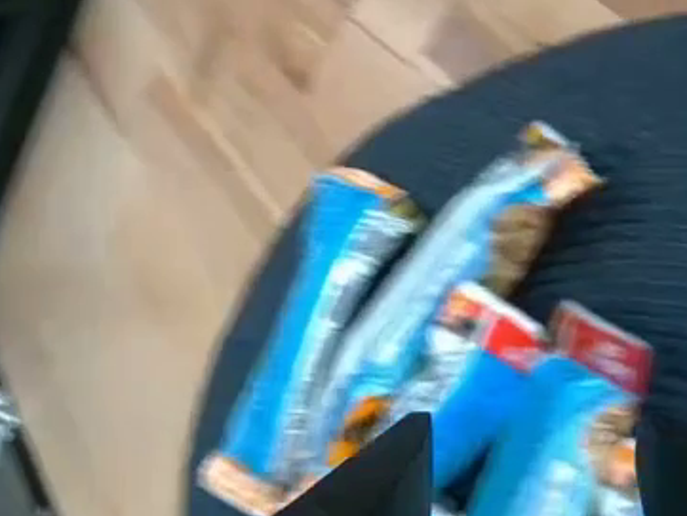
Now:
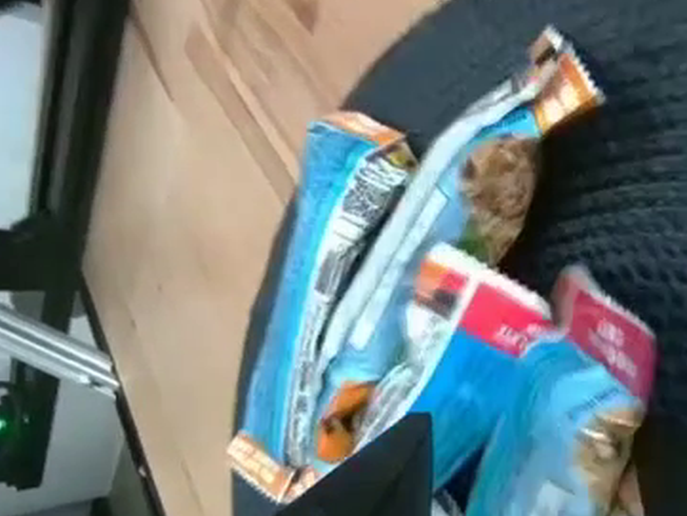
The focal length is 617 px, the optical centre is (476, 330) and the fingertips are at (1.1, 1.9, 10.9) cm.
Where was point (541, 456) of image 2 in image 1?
[549, 450]
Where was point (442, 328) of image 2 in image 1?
[464, 347]
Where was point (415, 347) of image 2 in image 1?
[436, 363]
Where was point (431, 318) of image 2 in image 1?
[455, 340]
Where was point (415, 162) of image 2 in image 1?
[424, 215]
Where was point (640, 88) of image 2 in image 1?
[615, 174]
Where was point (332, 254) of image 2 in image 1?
[337, 287]
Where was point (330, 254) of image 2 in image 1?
[335, 287]
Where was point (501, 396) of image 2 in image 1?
[509, 403]
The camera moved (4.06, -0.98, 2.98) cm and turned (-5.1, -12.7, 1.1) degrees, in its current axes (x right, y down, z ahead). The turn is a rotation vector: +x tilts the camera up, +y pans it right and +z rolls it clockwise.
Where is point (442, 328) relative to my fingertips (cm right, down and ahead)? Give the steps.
Same point in image 1: (464, 347)
Lens distortion: small
With the camera's turn undone = (464, 347) rotated by (5.1, 12.7, -1.1) degrees = (602, 290)
Parallax in x = 602 - 442 = 160 px
Pixels from centre = 602 - 476 = 126 px
Depth = (focal length * move right - pixels from centre * move ahead) / parallax = (617 * 4.06 - 126 * 2.98) / 160 = (2505.02 - 375.48) / 160 = 2129.54 / 160 = 13.3 cm
Right of the camera = (x - centre x) * depth / focal length = (442 - 476) * 13.3 / 617 = -0.7 cm
Down from the camera = (y - centre y) * depth / focal length = (328 - 330) * 13.3 / 617 = 0.0 cm
Offset = (right, down, depth) - fingertips = (-0.7, 0.0, 13.3) - (1.1, 1.9, 10.9) = (-1.8, -1.9, 2.4) cm
Between the fingers? no
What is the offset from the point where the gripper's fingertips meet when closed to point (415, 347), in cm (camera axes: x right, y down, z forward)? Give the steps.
Same point in image 1: (436, 363)
Lens distortion: small
With the camera's turn undone = (436, 363) rotated by (5.1, 12.7, -1.1) degrees = (574, 307)
Parallax in x = 574 - 415 = 159 px
Pixels from centre = 574 - 476 = 98 px
Depth = (focal length * move right - pixels from centre * move ahead) / parallax = (617 * 4.06 - 98 * 2.98) / 159 = (2505.02 - 292.04) / 159 = 2212.98 / 159 = 13.9 cm
Right of the camera = (x - centre x) * depth / focal length = (415 - 476) * 13.9 / 617 = -1.4 cm
Down from the camera = (y - centre y) * depth / focal length = (347 - 330) * 13.9 / 617 = 0.4 cm
Offset = (right, down, depth) - fingertips = (-1.4, 0.4, 13.9) - (1.1, 1.9, 10.9) = (-2.5, -1.5, 3.0) cm
Between the fingers? no
